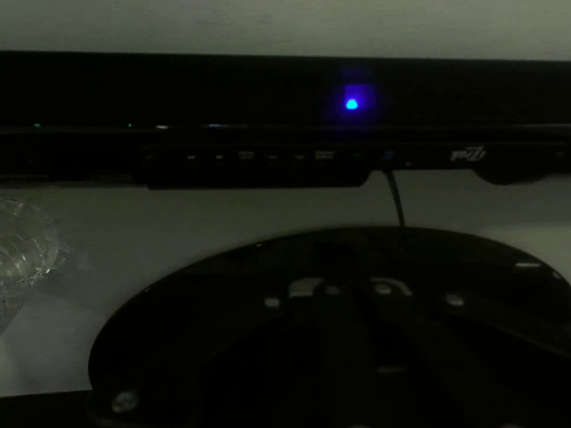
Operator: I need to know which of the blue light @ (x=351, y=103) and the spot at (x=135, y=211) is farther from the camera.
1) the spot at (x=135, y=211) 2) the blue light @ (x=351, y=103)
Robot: 1
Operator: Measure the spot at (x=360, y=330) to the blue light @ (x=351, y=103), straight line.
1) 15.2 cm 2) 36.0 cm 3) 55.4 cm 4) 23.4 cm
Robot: 1
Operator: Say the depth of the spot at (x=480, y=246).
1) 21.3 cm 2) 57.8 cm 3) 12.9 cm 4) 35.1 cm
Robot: 4
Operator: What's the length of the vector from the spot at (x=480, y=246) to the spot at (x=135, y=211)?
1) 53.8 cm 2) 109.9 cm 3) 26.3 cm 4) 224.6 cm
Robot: 3
